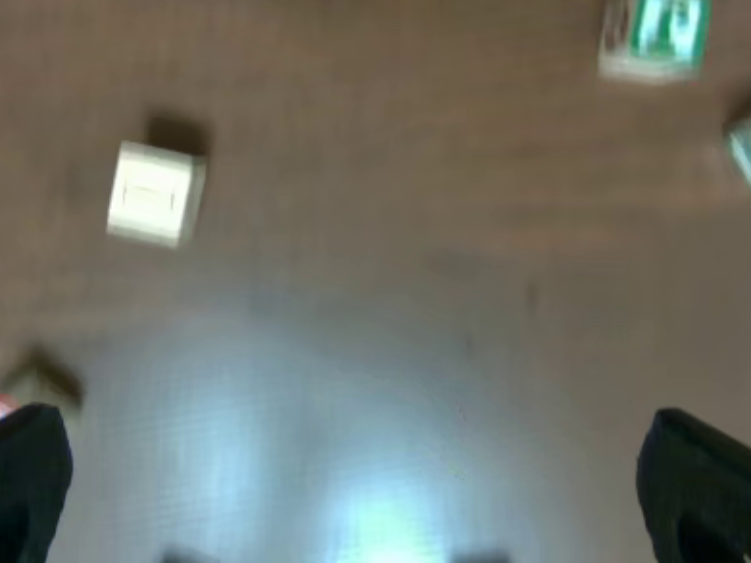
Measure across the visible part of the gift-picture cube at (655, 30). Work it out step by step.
True size: about 4.1 cm
Edges: (603, 23), (706, 38)
Size in the image = sqrt((706 - 603)^2 + (38 - 23)^2) = 104 px
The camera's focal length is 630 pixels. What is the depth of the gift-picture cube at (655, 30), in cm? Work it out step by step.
Depth = focal length * true size / size in the image = 630 * 4.1 / 104 = 24.8 cm
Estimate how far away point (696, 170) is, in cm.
28.1
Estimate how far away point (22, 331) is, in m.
0.28
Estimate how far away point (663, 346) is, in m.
0.29
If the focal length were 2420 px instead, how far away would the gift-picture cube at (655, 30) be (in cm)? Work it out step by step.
Depth = focal length * true size / size in the image = 2420 * 4.1 / 104 = 95.4 cm
